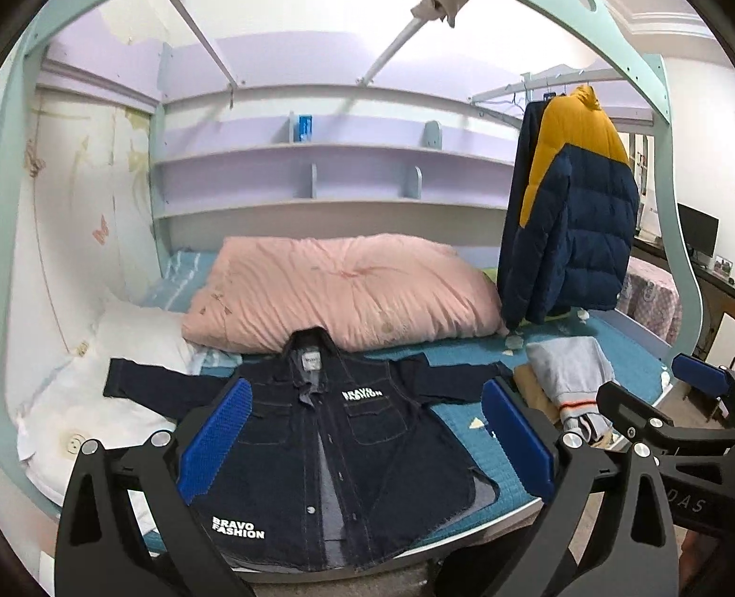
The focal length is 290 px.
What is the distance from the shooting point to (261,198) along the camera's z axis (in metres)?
1.166

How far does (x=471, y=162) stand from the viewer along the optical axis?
1298 mm

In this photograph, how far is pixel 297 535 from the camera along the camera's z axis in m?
0.340

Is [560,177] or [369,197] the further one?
[369,197]

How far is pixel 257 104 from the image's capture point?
1.012 metres

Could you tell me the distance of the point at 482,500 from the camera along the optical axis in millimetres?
400

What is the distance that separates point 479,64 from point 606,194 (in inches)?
40.70

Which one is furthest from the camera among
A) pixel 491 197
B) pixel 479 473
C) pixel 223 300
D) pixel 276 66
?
pixel 491 197

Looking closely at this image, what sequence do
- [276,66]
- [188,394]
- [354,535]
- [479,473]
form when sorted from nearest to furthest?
1. [354,535]
2. [479,473]
3. [188,394]
4. [276,66]

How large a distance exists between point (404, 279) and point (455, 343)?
27.7 centimetres

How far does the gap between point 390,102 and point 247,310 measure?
3.740ft

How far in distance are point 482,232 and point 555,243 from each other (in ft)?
2.777

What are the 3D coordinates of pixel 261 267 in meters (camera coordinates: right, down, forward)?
(-0.329, -0.096, 0.853)

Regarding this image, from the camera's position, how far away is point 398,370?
0.774 m

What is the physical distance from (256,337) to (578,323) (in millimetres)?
1240

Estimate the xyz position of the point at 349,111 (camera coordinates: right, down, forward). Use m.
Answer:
(-0.081, -0.860, 1.133)

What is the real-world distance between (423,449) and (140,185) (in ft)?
4.465

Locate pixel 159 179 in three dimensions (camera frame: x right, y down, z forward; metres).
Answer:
(-0.950, -0.543, 0.991)

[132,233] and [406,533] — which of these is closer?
[406,533]

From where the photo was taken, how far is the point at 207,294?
75.5cm

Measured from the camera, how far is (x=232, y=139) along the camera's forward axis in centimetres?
104.1

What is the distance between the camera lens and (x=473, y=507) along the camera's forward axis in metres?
0.391

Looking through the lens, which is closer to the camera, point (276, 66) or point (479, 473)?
point (479, 473)
